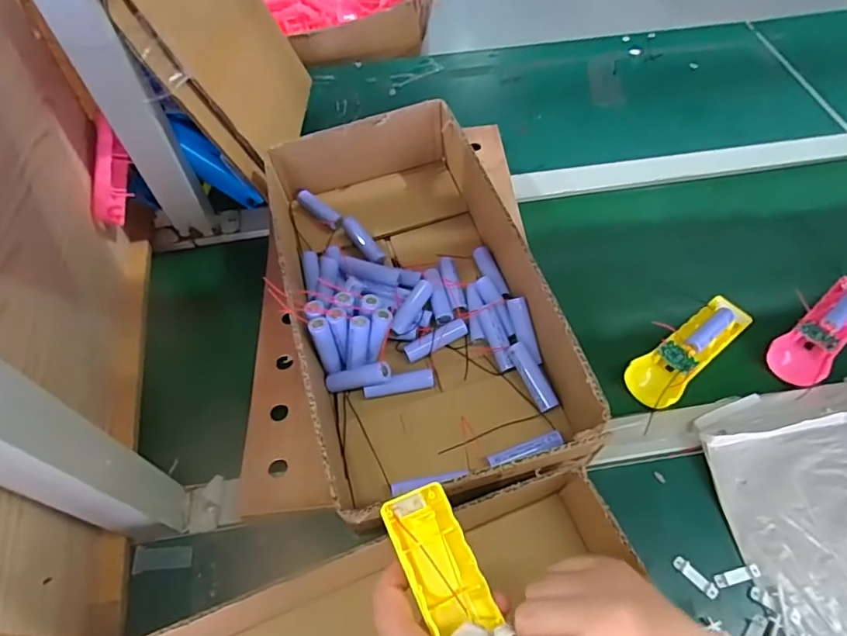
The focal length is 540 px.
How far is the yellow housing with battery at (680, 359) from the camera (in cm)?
53.9
